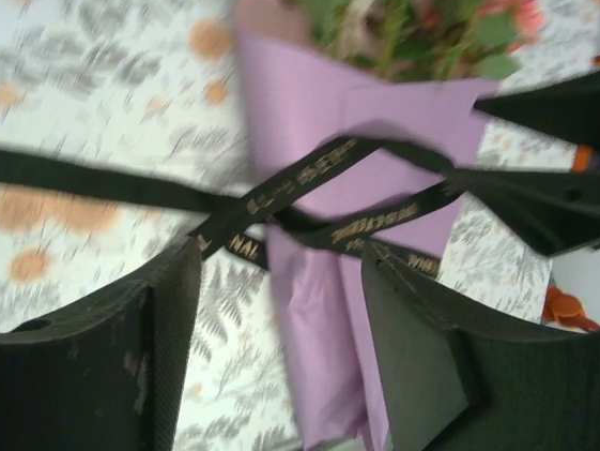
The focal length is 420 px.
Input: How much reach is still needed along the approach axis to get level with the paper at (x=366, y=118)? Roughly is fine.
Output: approximately 0.18 m
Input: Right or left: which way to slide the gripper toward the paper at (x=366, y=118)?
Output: right
